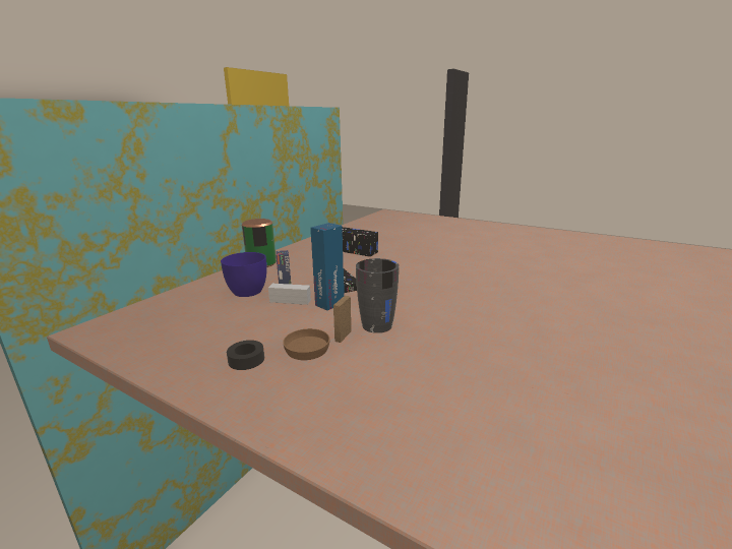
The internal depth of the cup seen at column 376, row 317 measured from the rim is 11.1 cm.
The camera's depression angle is 21°.
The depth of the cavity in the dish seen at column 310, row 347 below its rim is 1.3 cm.
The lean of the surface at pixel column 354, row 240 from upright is 0°.
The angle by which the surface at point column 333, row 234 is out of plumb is 1°.
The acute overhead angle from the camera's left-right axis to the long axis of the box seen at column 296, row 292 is 9°.
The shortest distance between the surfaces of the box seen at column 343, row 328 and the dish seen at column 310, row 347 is 1.1 cm.
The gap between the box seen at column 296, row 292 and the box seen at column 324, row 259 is 1.6 cm.
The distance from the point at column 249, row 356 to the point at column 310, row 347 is 9.7 cm.
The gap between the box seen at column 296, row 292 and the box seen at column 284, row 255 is 1.2 cm.
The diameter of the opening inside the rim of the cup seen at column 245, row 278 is 8.6 cm.
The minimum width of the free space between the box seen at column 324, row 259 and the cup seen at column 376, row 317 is 7.4 cm.
